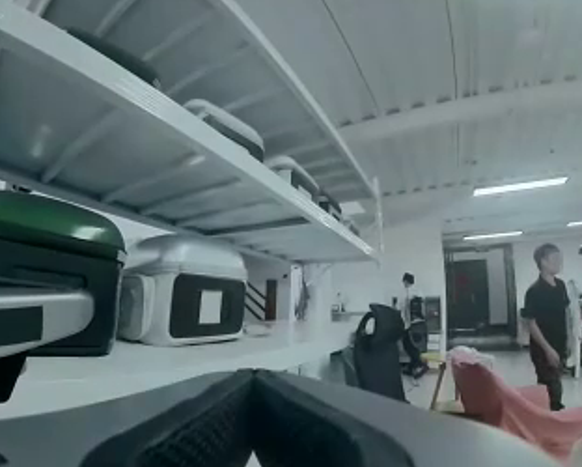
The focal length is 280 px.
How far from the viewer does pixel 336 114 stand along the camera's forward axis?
2587 millimetres

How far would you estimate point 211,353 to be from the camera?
0.53 meters

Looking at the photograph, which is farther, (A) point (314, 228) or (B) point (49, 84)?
(A) point (314, 228)

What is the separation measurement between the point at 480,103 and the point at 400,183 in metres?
1.92

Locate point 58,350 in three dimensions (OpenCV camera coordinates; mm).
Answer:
(-337, 174, 318)

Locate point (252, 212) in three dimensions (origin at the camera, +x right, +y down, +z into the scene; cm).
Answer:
(-12.9, -7.3, 94.6)

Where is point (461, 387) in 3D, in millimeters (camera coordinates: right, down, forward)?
(922, 811, 1295)

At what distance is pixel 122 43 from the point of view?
662 millimetres

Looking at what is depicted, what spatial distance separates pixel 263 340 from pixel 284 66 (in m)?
0.83

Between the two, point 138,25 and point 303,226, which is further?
point 303,226

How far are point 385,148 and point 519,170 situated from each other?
6.850 feet

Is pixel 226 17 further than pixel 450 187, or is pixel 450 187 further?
pixel 450 187

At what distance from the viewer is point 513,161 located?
3.14m

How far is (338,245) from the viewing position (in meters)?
1.32

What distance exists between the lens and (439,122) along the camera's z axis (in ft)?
7.63

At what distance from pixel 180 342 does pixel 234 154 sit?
41.9cm

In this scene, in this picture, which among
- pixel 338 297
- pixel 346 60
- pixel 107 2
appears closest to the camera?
pixel 107 2

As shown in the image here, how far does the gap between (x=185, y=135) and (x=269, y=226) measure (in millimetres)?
652

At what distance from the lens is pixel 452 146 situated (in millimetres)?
2984

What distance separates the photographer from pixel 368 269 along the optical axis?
5271mm

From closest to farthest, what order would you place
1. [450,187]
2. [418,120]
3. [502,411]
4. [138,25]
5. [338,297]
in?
[138,25]
[502,411]
[418,120]
[450,187]
[338,297]

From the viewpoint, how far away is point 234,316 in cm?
70.6

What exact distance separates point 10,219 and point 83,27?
68.1 centimetres
